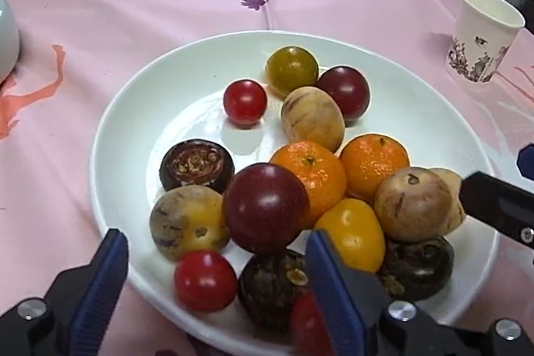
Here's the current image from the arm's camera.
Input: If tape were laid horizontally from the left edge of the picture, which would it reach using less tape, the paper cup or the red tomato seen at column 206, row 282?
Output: the red tomato
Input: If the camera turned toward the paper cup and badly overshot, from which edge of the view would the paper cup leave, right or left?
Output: left
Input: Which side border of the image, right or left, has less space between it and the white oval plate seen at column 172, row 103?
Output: left
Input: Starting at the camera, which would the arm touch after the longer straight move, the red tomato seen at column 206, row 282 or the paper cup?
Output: the paper cup
